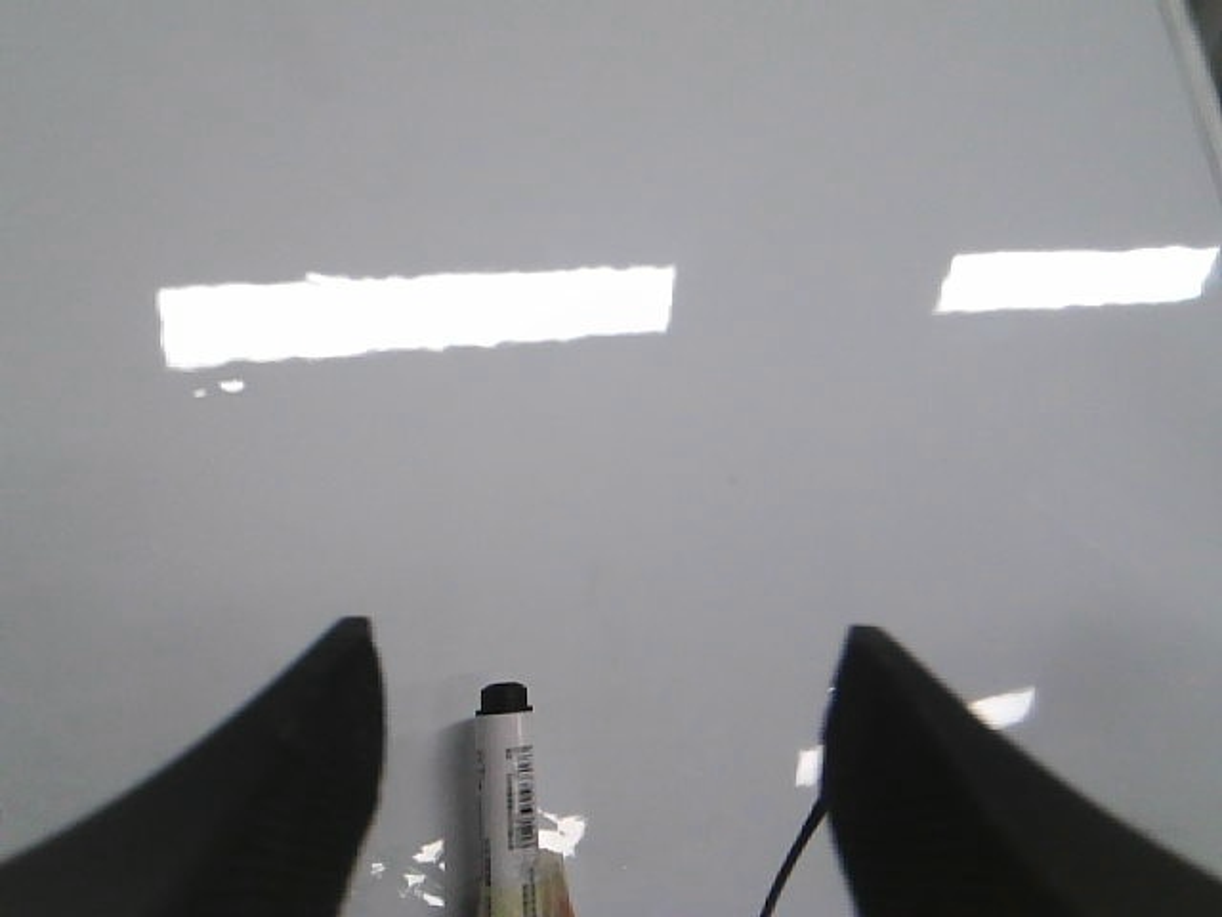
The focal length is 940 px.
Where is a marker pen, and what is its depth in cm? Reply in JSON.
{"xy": [503, 721], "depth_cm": 27.1}
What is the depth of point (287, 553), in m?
0.266
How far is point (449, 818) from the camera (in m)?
0.266
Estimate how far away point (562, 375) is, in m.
0.314
